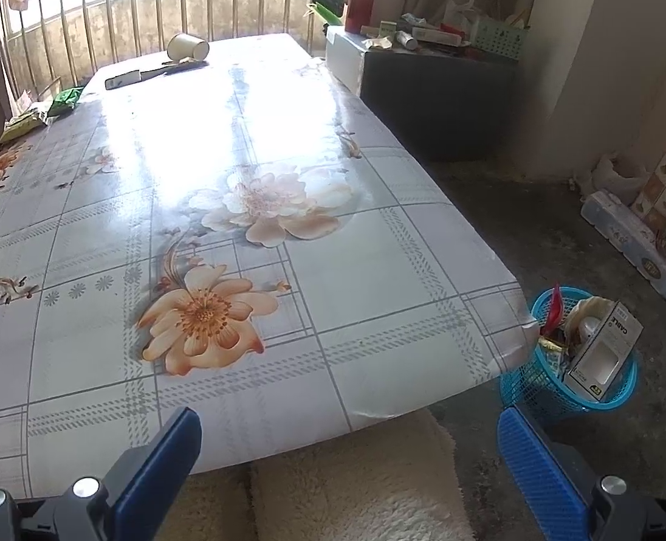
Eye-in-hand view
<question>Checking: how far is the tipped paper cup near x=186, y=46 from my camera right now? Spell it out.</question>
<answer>Sixty-nine centimetres</answer>
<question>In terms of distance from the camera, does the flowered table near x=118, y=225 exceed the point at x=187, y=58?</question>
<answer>No</answer>
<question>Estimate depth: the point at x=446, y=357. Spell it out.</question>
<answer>Twenty-two centimetres</answer>
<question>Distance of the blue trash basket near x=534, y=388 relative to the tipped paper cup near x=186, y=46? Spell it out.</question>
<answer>One hundred centimetres</answer>
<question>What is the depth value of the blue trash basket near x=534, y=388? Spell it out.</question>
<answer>Fifty-six centimetres</answer>
